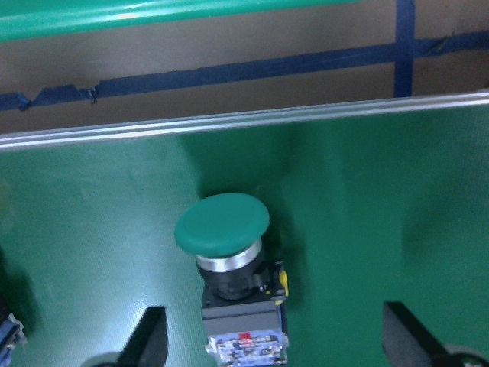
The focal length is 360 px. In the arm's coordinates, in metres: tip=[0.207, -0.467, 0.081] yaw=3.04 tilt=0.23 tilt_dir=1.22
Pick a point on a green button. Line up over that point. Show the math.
Green button: at (221, 225)
Going straight down, the gripper lands at: (272, 311)
Offset right in the image ≈ -0.021 m
Offset up in the image ≈ 0.044 m
Image right, in the arm's axes = (cos(yaw), sin(yaw)) = (cos(3.04), sin(3.04)) = (-0.995, 0.101)
Image up, in the arm's axes = (-sin(yaw), cos(yaw)) = (-0.101, -0.995)
Move = offset right * image right + offset up * image up = -0.021 * (-0.995, 0.101) + 0.044 * (-0.101, -0.995) = (0.016, -0.046) m
New position = tip + move = (0.207, -0.467) + (0.016, -0.046) = (0.223, -0.513) m
Distance to move = sqrt(0.016^2 + (-0.046)^2) = 0.049 m
Lined up before the move (within 0.02 m)? 0.049 >= 0.02, so no
